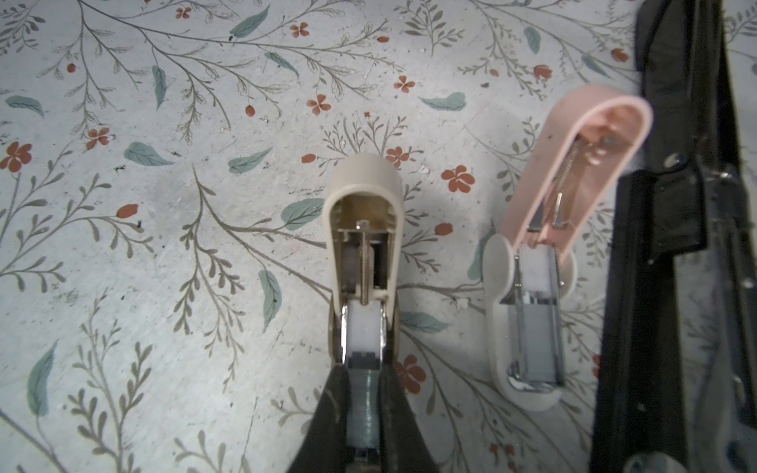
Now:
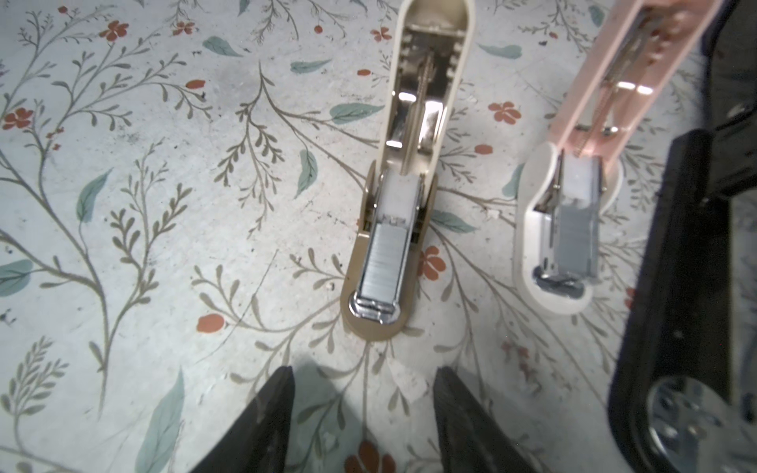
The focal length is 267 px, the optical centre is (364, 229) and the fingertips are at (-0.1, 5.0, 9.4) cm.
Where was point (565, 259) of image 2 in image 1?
[534, 364]
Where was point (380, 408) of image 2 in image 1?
out of view
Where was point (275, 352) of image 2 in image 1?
out of view
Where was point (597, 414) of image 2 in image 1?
out of view
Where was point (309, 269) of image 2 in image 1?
[293, 411]
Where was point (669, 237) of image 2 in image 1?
[625, 298]
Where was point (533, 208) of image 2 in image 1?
[499, 302]
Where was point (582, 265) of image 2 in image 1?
[550, 367]
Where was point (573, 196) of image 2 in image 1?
[534, 289]
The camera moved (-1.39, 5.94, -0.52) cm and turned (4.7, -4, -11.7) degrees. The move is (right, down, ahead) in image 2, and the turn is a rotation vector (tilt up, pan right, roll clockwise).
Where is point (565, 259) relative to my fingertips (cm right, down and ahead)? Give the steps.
Match in image 1: (534, 364)
Lens distortion: small
Without the rotation = (534, 364) rotated by (-4.7, 4, 11.7) degrees = (534, 438)
Shift in y = 438 - 259 = 179 px
Pixels from centre = 438 - 229 = 209 px
Depth = (focal length × move down - pixels from centre × move ahead) / shift = (267 × 5.94 - 209 × (-0.52)) / 179 = (1585.98 - (-108.68)) / 179 = 1694.66 / 179 = 9.5 cm
Right of the camera = (x - centre x) × depth / focal length = (565 - 364) × 9.5 / 267 = 7.2 cm
Down from the camera = (y - centre y) × depth / focal length = (259 - 229) × 9.5 / 267 = 1.1 cm
Offset = (right, down, depth) - fingertips = (7.2, 1.1, 9.5) - (-0.1, 5.0, 9.4) = (7.3, -3.9, 0.1) cm
Between the fingers? no
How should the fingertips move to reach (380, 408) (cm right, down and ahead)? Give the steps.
Match in image 1: out of view, so can't triangulate
Depth by eye ≈ 9.6 cm
Right of the camera ≈ 0.6 cm
Down from the camera ≈ 6.0 cm
Offset = (right, down, depth) - fingertips = (0.6, 6.0, 9.6) - (-0.1, 5.0, 9.4) = (0.7, 1.0, 0.2) cm
Between the fingers? yes
